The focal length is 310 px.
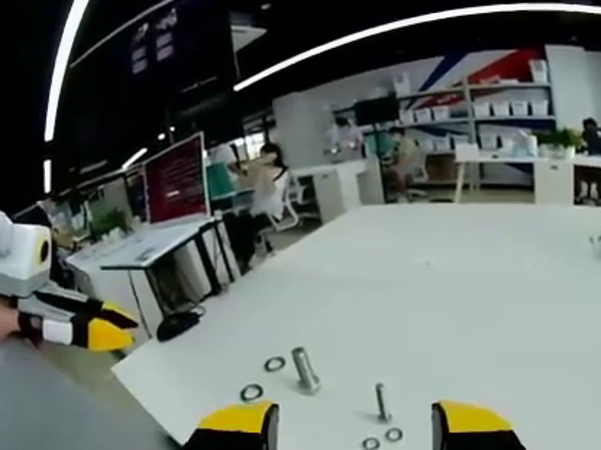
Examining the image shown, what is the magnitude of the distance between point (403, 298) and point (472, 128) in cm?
498.0

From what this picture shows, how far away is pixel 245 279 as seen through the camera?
2.744 feet

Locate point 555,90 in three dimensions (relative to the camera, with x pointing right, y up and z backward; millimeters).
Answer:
(3863, 2392, -3272)

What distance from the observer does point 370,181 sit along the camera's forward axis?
413.7cm

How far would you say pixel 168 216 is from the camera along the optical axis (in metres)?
0.94

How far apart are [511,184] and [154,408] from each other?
208.96 inches

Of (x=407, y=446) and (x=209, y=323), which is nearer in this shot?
(x=407, y=446)

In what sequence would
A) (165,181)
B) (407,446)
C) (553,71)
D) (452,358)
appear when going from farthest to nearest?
(553,71) → (165,181) → (452,358) → (407,446)

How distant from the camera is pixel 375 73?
536.1cm

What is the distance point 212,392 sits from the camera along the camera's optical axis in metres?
0.41

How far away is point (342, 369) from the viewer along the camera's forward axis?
0.39 m

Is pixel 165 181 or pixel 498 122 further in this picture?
pixel 498 122

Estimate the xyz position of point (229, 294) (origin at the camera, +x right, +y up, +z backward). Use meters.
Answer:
(-0.186, -0.174, -0.764)

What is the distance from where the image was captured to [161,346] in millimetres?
581

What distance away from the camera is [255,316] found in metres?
0.62

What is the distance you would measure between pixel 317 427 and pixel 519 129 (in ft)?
17.48

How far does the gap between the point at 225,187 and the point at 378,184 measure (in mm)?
2371
